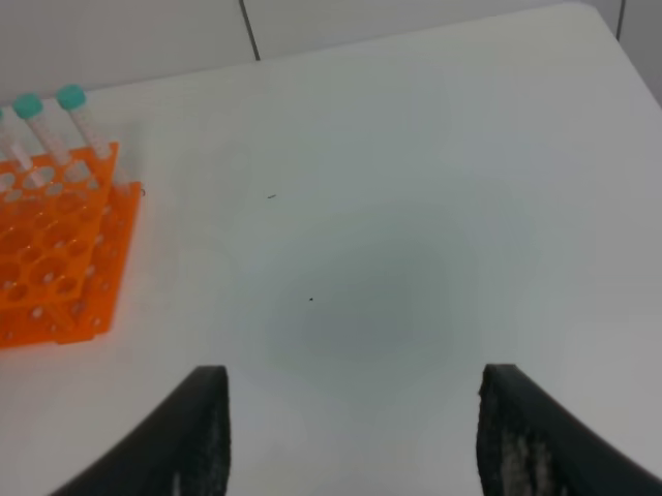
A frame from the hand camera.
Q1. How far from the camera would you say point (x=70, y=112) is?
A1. 499 millimeters

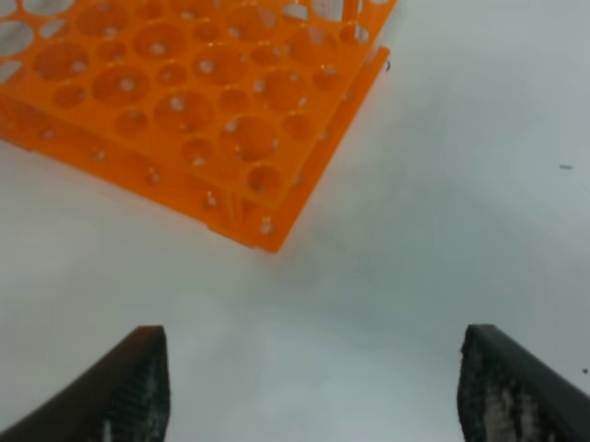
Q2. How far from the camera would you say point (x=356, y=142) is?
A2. 346 millimeters

